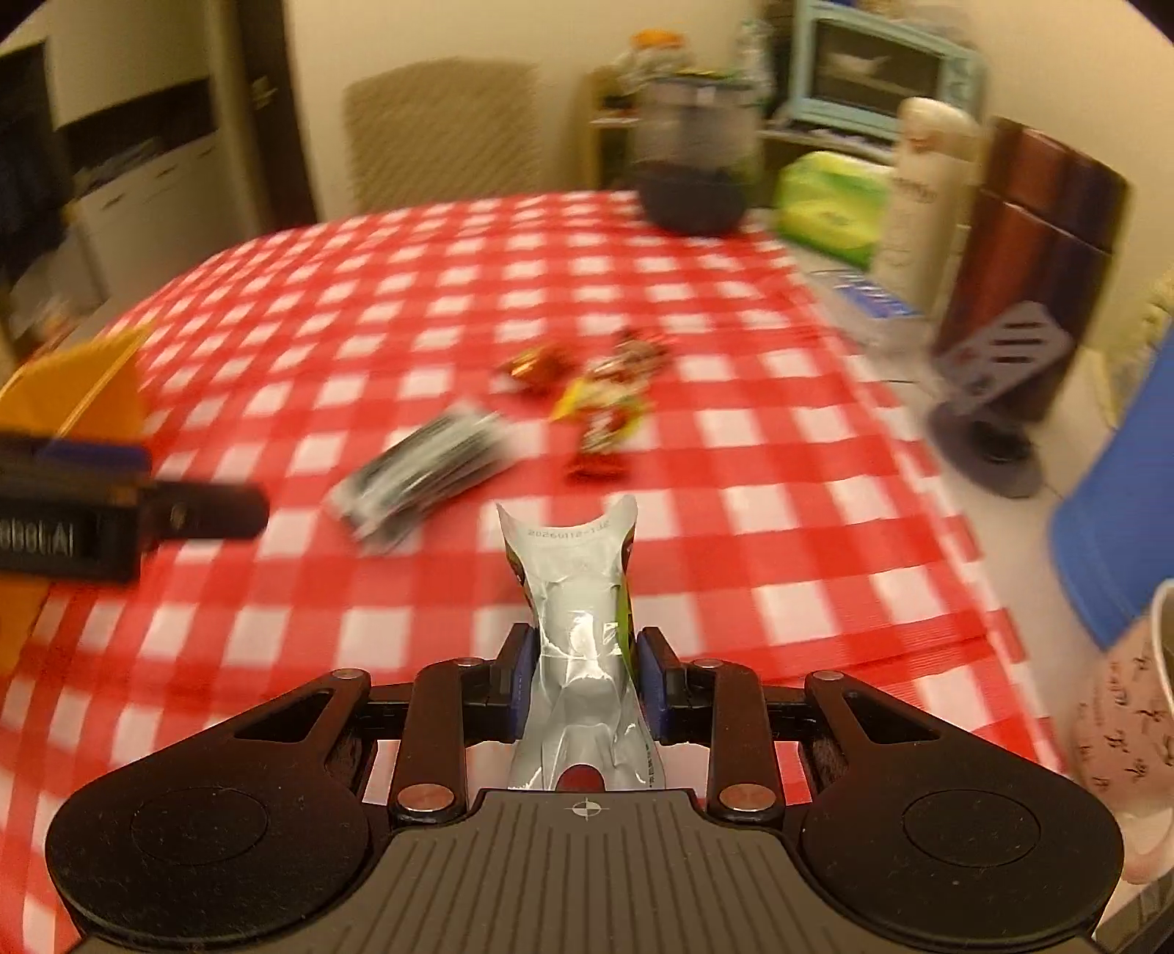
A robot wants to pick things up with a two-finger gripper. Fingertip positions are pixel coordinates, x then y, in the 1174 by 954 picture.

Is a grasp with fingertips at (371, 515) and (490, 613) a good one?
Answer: No

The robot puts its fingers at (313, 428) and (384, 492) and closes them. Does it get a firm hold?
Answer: No

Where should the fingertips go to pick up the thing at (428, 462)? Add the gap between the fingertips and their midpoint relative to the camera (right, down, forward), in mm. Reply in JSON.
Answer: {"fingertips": [[382, 447], [485, 519]], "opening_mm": 78, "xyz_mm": [-73, -12, 248]}

